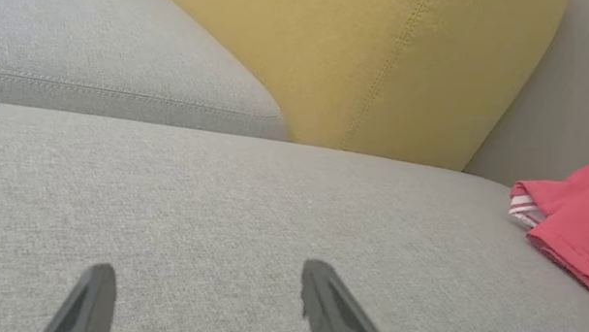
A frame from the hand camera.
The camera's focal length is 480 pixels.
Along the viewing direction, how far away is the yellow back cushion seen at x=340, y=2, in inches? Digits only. 28.3
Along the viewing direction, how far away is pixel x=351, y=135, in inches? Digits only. 27.9
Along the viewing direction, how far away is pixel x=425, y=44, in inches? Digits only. 26.1
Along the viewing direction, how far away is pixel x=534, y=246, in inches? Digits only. 18.3
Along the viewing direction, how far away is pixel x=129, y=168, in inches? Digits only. 11.2
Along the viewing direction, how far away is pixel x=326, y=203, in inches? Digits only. 13.8
